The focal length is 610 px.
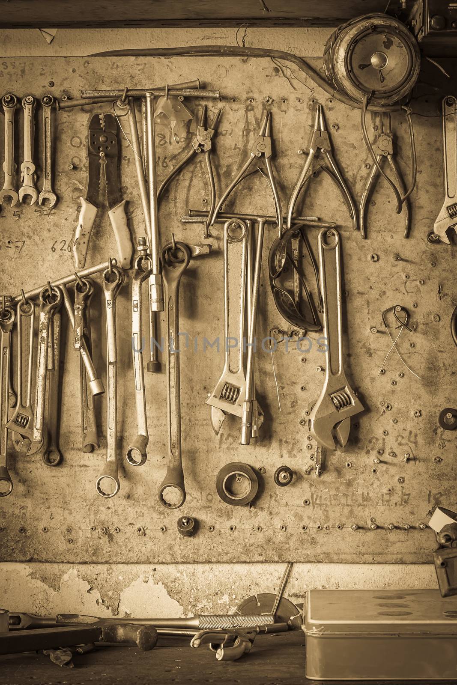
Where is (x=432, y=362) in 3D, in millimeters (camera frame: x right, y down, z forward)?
(731, 71, 2199)

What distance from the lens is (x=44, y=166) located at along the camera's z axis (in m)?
2.25

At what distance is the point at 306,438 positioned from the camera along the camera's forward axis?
7.19 ft

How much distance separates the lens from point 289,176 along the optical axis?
2236 millimetres

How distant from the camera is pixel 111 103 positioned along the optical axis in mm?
2258

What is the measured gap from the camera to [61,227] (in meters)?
2.26

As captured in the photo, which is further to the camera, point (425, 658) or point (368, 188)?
point (368, 188)

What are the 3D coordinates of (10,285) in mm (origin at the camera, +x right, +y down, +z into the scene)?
(-802, -209, 2264)

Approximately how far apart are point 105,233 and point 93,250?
0.26 ft

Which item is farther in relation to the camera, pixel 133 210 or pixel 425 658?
pixel 133 210

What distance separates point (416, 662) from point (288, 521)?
27.1 inches

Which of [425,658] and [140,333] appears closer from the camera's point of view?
[425,658]

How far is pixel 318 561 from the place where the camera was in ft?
7.04

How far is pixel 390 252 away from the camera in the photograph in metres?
2.22

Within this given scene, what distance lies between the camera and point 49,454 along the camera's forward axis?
222cm

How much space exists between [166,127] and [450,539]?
169cm

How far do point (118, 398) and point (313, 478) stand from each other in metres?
0.75

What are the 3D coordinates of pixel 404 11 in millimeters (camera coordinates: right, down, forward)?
(609, -1141, 2119)

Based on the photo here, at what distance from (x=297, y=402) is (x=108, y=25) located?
1.55m

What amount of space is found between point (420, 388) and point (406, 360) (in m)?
0.11

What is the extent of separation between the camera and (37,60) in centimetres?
227
